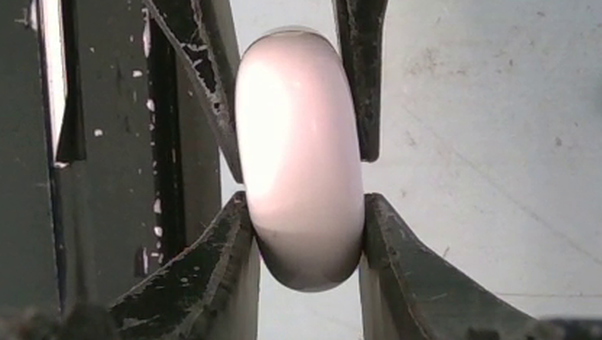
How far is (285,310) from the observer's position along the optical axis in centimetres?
33.2

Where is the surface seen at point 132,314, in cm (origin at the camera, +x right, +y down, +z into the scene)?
(-2.1, 1.8, 8.0)

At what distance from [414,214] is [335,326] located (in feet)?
0.238

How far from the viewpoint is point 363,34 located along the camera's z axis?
0.126m

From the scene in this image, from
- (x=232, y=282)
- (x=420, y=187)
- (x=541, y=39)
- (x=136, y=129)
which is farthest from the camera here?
(x=136, y=129)

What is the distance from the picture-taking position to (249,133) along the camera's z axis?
0.384ft

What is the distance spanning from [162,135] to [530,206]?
188 millimetres

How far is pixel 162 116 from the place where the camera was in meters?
0.326

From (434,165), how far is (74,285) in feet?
0.674

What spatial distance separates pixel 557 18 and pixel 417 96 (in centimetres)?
7.4

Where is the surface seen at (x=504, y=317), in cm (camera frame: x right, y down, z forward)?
(2.5, 1.8, 7.6)

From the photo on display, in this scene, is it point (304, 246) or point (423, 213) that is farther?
point (423, 213)

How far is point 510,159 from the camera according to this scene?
0.973 ft

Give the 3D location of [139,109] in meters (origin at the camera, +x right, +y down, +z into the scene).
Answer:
(-0.084, -0.032, 0.325)

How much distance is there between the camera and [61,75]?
0.328 m

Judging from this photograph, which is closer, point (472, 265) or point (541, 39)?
point (541, 39)

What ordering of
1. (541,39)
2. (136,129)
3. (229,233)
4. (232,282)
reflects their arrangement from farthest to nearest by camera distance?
1. (136,129)
2. (541,39)
3. (229,233)
4. (232,282)

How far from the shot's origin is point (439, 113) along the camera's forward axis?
299mm

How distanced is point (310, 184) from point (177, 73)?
228mm

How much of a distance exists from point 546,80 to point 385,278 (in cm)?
22.6

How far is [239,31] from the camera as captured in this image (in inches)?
12.25

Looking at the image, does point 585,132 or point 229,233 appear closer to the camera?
point 229,233

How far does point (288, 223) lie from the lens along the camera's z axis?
0.378 feet
